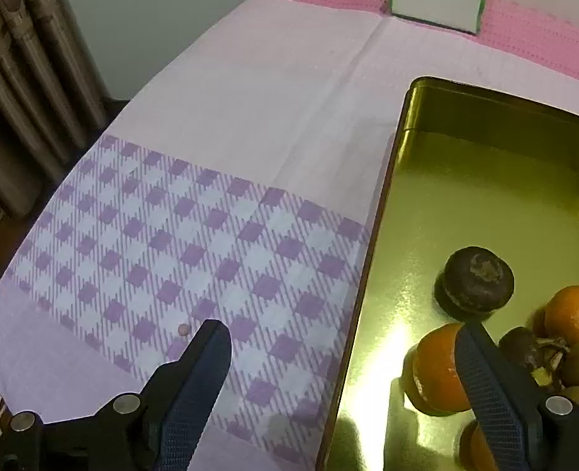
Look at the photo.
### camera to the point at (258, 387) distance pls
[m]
0.18 m

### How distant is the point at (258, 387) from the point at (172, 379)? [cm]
11 cm

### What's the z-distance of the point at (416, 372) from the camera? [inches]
6 in

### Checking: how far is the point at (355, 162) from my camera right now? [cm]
25 cm

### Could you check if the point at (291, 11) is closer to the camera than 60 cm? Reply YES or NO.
YES

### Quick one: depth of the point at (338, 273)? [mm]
209 mm

